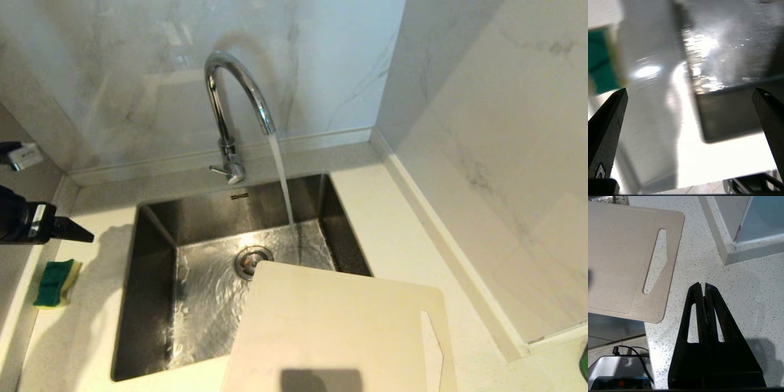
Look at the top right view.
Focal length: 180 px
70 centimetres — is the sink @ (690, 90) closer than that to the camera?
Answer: Yes
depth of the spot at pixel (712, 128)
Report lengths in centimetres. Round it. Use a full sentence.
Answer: In camera coordinates, the spot at pixel (712, 128) has a depth of 34 centimetres.
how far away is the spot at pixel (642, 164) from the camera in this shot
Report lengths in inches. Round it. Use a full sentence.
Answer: The distance between the lens and the spot at pixel (642, 164) is 14 inches.
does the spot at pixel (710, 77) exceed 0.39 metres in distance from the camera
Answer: No
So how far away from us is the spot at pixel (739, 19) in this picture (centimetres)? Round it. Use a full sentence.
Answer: Along the camera's viewing axis, the spot at pixel (739, 19) is 27 centimetres out.
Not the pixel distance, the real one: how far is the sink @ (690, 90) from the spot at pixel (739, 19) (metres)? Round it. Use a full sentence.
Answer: Between the sink @ (690, 90) and the spot at pixel (739, 19), the distance is 0.13 metres.
